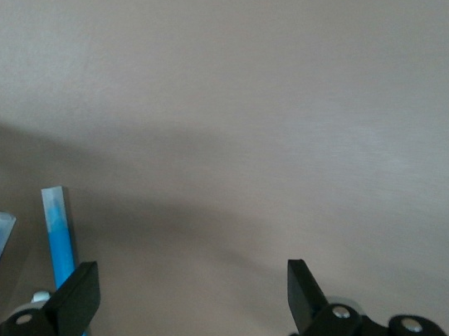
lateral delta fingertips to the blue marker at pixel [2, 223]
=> left by 156 millimetres
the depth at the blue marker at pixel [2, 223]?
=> 253 millimetres
